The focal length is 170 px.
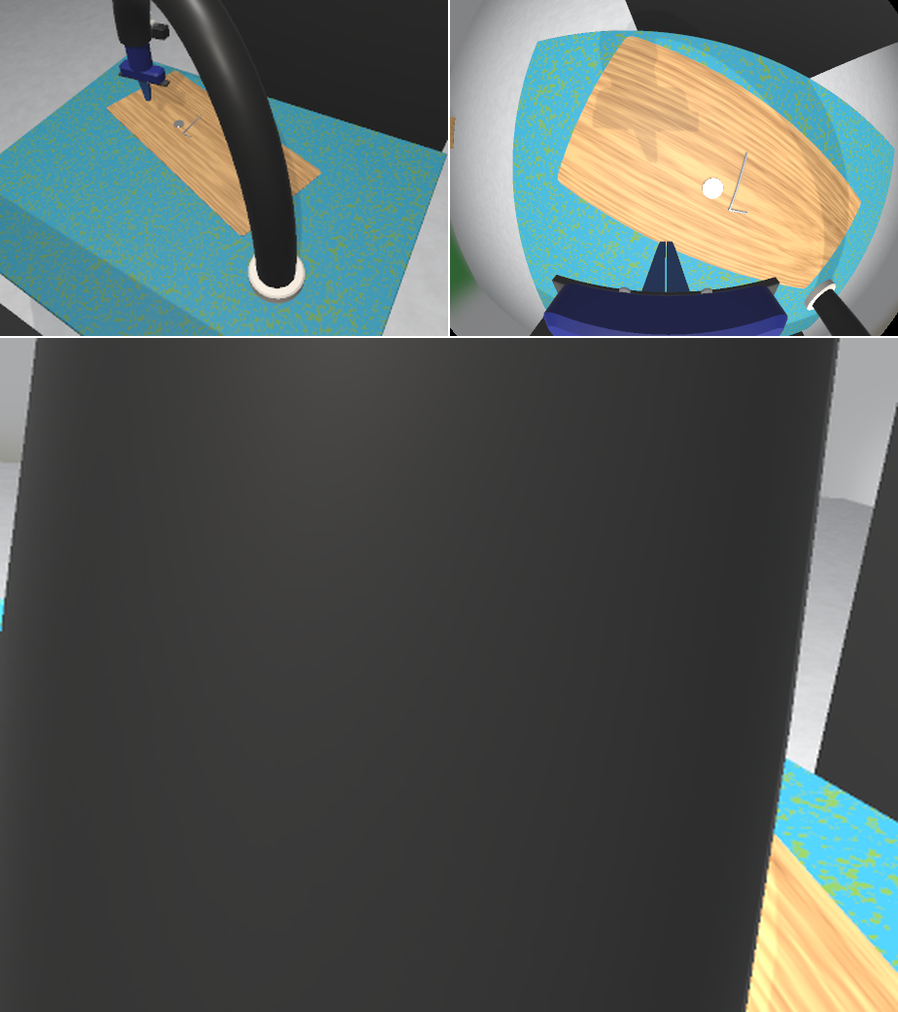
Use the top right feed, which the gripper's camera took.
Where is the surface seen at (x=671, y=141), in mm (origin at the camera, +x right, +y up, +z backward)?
(-2, 29, -183)

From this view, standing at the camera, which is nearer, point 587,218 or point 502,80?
point 587,218

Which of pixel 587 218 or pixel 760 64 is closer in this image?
pixel 760 64

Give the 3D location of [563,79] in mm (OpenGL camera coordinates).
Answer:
(-148, 119, -174)

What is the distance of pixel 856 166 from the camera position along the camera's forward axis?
0.18 metres

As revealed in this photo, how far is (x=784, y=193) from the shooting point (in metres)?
0.19

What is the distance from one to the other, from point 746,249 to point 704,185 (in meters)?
0.11

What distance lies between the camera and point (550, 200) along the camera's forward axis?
20.0 centimetres

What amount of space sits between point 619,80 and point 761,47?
2.267 ft

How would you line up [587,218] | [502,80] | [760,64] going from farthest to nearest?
[502,80] → [587,218] → [760,64]

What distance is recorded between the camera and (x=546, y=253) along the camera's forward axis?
21.8 cm

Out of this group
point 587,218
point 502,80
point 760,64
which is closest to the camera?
point 760,64

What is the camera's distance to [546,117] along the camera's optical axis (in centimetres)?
18.2

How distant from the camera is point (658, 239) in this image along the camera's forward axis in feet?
0.66

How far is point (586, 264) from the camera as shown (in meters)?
0.22

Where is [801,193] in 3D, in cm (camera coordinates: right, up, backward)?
(17.7, -3.7, -18.9)

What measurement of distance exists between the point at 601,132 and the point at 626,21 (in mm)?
985

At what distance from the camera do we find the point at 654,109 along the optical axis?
0.18 metres

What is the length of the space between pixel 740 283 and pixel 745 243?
84 millimetres

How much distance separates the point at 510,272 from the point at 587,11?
8.944ft

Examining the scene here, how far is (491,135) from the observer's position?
2.717 feet

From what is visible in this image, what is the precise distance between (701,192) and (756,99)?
12.8 cm

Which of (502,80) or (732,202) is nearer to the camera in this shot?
(732,202)
